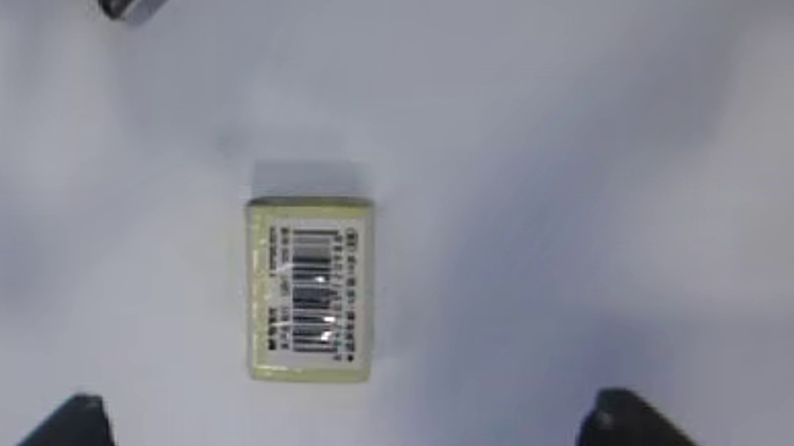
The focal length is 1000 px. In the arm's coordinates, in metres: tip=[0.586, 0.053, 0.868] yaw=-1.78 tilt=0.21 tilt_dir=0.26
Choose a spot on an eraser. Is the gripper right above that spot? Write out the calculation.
Eraser: pixel (310, 287)
Where the gripper would land: (366, 282)
Error right in the image ≈ -0.010 m
Error up in the image ≈ -0.001 m
Image right, in the arm's axes = (cos(yaw), sin(yaw)) = (cos(-1.78), sin(-1.78)) = (-0.208, -0.978)
Image up, in the arm's axes = (-sin(yaw), cos(yaw)) = (0.978, -0.208)
Move = error right × image right + error up × image up = -0.010 × (-0.208, -0.978) + (-0.001) × (0.978, -0.208) = (0.001, 0.010) m
Goal = tip + move = (0.586, 0.053) + (0.001, 0.010) = (0.587, 0.063) m
Length of the move = √(0.001² + 0.010²) = 0.010 m
Lined up (within 0.02 m)? 0.010 < 0.02, so yes
